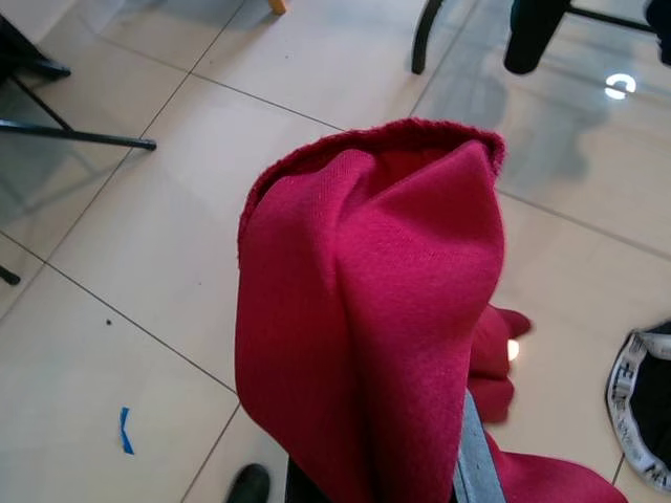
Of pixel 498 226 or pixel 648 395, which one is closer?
pixel 498 226

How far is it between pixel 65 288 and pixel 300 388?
3.563 ft

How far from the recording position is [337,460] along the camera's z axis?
2.54 inches

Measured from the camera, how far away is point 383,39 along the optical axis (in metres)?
1.030

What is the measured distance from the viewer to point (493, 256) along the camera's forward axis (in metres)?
0.069

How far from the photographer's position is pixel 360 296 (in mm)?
61

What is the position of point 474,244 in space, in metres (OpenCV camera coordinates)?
(0.022, 0.000, 0.068)

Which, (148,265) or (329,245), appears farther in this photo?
(148,265)

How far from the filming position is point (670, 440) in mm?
606

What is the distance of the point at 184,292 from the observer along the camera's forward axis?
0.906m

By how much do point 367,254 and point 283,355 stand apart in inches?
0.82

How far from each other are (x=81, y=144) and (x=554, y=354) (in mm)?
1184

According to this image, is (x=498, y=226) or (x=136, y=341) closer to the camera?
(x=498, y=226)

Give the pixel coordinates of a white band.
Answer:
(620,405)

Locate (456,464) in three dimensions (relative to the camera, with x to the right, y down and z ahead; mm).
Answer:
(18, 33, 63)

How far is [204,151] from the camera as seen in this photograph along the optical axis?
102.5cm

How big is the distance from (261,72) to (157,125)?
295mm

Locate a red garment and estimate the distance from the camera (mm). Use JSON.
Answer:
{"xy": [367, 304], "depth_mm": 61}

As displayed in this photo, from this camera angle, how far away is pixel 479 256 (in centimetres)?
6.7
